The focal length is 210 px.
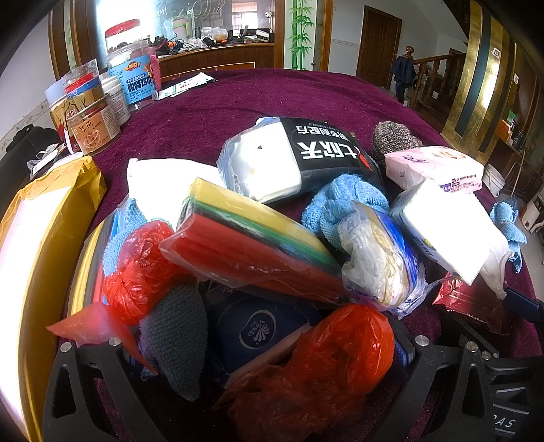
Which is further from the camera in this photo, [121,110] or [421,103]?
[421,103]

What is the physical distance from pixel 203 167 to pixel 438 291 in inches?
6.80

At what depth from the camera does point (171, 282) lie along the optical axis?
0.070 meters

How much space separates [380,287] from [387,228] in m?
0.026

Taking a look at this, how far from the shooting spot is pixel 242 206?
82 millimetres

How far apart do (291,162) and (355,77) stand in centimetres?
58.6

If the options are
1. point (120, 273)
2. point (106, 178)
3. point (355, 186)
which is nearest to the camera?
point (120, 273)

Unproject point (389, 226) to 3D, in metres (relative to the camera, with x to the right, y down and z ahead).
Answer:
(0.052, -0.003, 0.079)

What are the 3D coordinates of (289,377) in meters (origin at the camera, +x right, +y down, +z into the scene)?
(0.008, 0.055, 0.066)

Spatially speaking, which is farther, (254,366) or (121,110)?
(121,110)

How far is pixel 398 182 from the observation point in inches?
5.01

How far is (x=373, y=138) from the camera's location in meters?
0.166

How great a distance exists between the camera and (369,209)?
8.4 centimetres

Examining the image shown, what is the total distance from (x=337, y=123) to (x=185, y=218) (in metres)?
0.268

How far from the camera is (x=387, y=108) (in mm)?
316

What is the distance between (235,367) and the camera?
7.1 cm

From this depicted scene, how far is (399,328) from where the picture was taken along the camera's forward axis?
72mm
